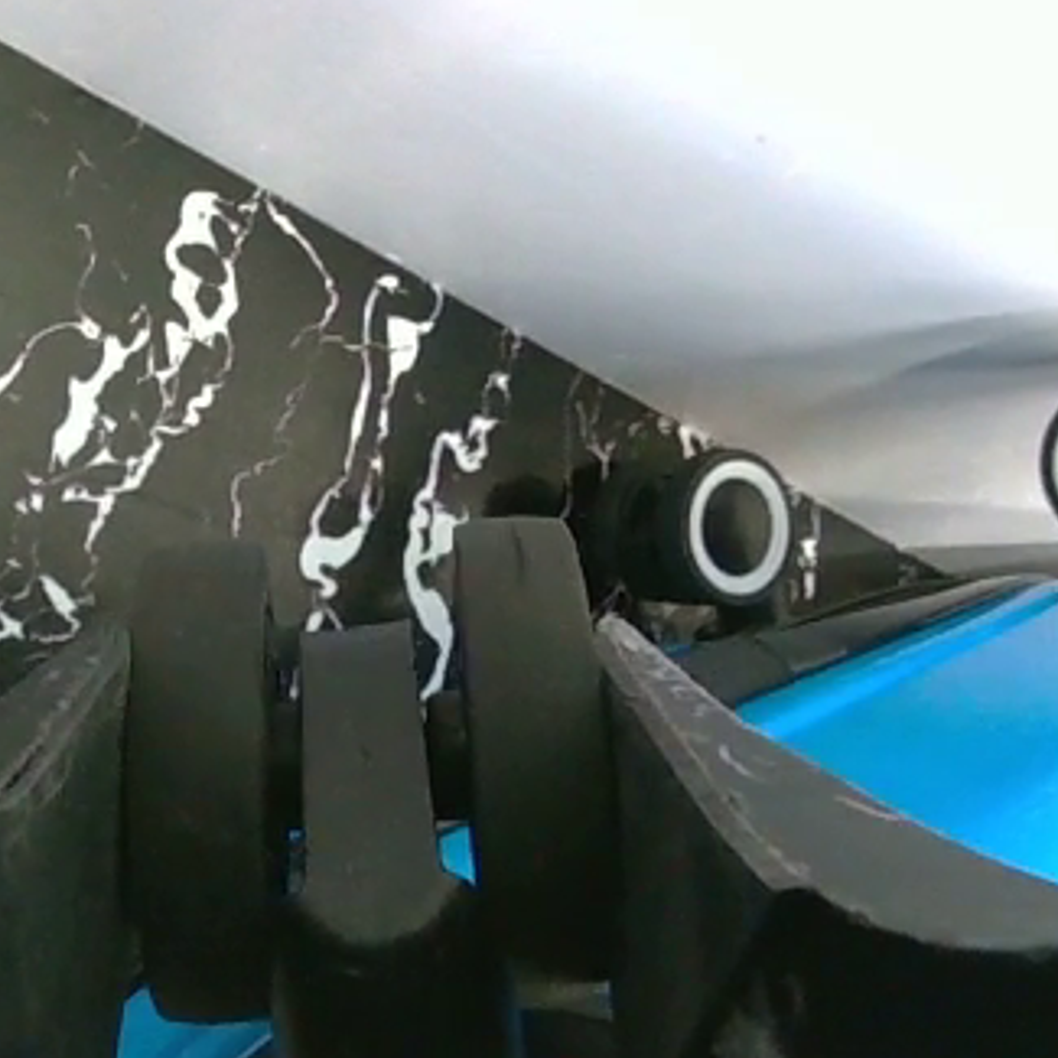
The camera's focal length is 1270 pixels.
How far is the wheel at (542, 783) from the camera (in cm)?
12.7
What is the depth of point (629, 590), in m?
0.410
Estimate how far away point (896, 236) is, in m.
0.329
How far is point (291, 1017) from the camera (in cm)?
11.1
